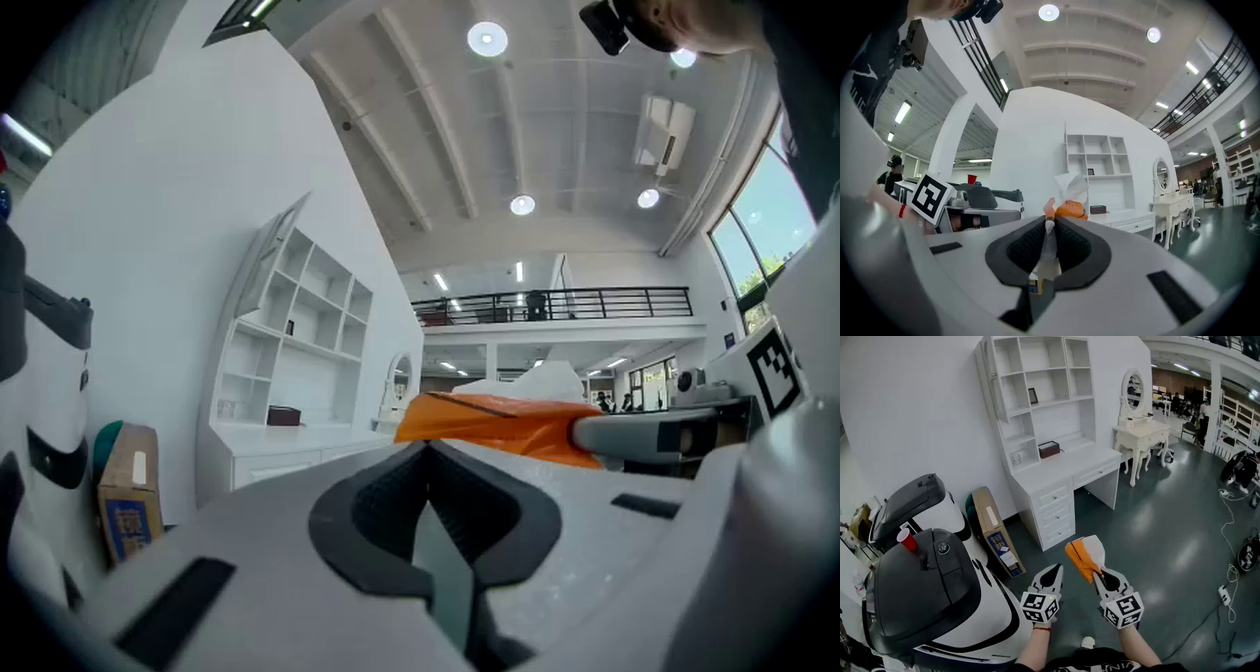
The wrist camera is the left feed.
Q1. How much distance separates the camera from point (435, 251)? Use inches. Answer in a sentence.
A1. From the lens, point (435, 251) is about 202.7 inches away.

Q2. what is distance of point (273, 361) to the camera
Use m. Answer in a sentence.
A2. From the viewpoint of this photo, point (273, 361) is 0.990 meters away.

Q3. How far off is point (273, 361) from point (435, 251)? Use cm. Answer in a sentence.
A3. The 3D distance between point (435, 251) and point (273, 361) comes to 492.0 centimeters.

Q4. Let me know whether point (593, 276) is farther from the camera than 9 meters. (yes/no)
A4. No

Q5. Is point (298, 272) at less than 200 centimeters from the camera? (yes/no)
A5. Yes

